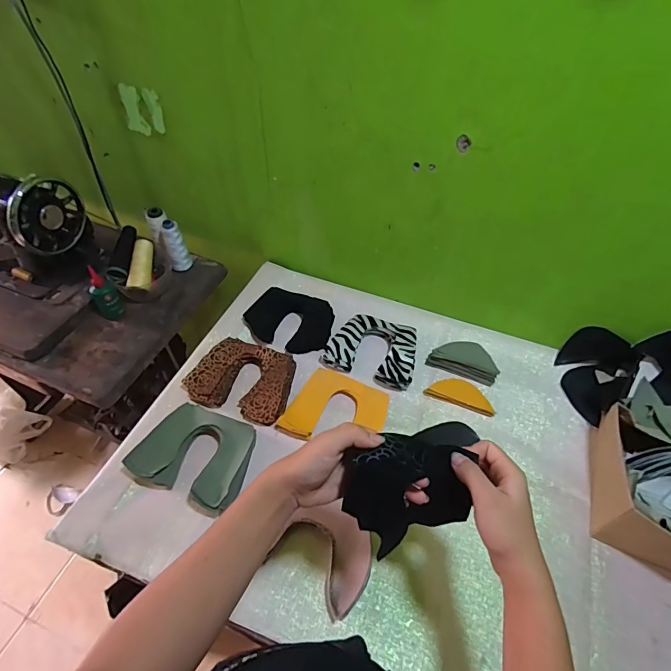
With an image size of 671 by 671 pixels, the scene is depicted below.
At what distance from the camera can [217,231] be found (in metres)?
0.958

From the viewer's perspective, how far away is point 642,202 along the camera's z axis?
1.887ft

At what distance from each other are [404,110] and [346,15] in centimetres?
13.6

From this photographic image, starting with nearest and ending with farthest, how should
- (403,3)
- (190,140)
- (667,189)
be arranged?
(403,3)
(667,189)
(190,140)

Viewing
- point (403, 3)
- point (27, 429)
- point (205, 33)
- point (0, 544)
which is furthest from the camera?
point (27, 429)

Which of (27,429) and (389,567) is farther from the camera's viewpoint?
(27,429)

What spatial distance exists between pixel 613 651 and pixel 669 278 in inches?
20.03

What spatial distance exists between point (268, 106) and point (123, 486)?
629 mm

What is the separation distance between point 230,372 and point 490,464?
1.552ft

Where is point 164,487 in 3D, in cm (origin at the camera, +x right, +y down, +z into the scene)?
(-25.3, 22.5, 61.3)

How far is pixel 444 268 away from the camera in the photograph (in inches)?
29.97

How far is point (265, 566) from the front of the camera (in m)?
0.545

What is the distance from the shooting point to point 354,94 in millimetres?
595

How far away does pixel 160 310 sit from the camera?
0.830 m

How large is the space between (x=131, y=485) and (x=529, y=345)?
715mm

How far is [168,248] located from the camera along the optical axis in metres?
0.875

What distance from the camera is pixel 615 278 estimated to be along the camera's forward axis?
65.4 cm

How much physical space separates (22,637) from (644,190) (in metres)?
1.713

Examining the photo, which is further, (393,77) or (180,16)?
(180,16)

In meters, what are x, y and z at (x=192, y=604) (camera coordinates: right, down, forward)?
(-0.114, 0.214, 0.330)

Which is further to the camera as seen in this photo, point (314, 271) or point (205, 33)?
point (314, 271)

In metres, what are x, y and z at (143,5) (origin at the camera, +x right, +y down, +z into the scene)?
(-0.305, -0.526, 0.663)

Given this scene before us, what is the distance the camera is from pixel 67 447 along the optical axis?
1480 millimetres
